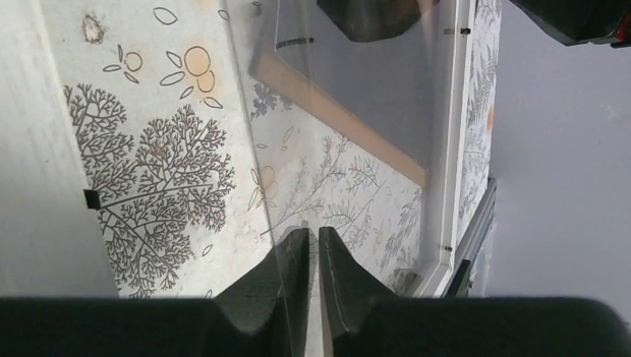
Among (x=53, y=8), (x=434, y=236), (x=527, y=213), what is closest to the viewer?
(x=53, y=8)

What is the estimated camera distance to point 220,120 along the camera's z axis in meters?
0.158

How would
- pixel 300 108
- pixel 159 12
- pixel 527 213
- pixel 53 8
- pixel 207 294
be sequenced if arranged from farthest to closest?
pixel 527 213 > pixel 300 108 > pixel 207 294 > pixel 159 12 > pixel 53 8

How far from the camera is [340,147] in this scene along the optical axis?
239 mm

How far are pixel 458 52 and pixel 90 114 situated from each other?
0.361 meters

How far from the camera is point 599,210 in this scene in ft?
2.313

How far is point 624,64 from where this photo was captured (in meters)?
0.597

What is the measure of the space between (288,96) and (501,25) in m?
0.568

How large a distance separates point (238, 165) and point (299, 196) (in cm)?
4.8

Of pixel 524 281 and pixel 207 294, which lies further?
pixel 524 281

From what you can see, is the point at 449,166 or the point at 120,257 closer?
the point at 120,257

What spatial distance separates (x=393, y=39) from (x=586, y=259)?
2.230 feet

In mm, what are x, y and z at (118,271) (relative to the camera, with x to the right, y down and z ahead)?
(-59, 28, 130)

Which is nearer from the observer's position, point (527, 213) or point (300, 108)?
point (300, 108)

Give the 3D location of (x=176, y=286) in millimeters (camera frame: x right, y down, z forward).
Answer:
(-48, 37, 152)

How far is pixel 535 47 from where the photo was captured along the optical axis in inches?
25.09

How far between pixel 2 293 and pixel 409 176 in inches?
11.38

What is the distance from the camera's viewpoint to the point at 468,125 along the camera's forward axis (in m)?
0.513

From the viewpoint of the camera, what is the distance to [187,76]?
0.464ft

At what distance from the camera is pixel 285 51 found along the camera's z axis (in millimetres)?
182

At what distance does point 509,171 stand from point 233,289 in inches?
29.36

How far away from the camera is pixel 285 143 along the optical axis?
19.3 centimetres

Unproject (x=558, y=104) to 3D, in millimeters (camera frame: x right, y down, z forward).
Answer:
(371, -114, 661)
